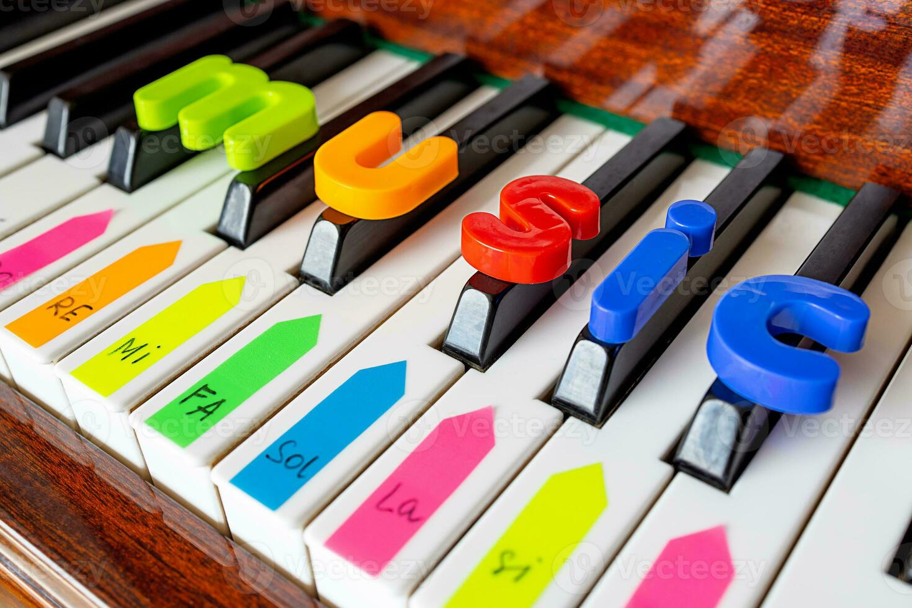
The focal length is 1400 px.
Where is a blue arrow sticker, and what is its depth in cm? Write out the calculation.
Position in the image: (322, 434)
Edge pixels: (247, 494), (404, 365)
Size in the image = sqrt((404 - 247)^2 + (494 - 365)^2) = 203 px
True size ≈ 4.0 cm
Depth = focal length * true size / size in the image = 1400 * 4.0 / 203 = 27.6 cm
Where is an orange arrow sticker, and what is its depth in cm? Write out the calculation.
Position in the image: (94, 293)
Edge pixels: (17, 335), (180, 242)
Size in the image = sqrt((180 - 17)^2 + (335 - 242)^2) = 188 px
True size ≈ 4.2 cm
Depth = focal length * true size / size in the image = 1400 * 4.2 / 188 = 31.3 cm
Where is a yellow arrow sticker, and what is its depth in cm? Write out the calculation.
Position in the image: (158, 336)
Edge pixels: (85, 384), (244, 280)
Size in the image = sqrt((244 - 85)^2 + (384 - 280)^2) = 190 px
True size ≈ 4.0 cm
Depth = focal length * true size / size in the image = 1400 * 4.0 / 190 = 29.5 cm
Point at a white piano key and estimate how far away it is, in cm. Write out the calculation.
Position in the image: (386, 340)
Edge pixels: (229, 522), (576, 121)
Size in the image = sqrt((576 - 229)^2 + (522 - 121)^2) = 530 px
True size ≈ 11.2 cm
Depth = focal length * true size / size in the image = 1400 * 11.2 / 530 = 29.6 cm
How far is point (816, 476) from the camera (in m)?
0.268
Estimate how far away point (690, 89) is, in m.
0.345
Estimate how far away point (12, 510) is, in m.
0.293
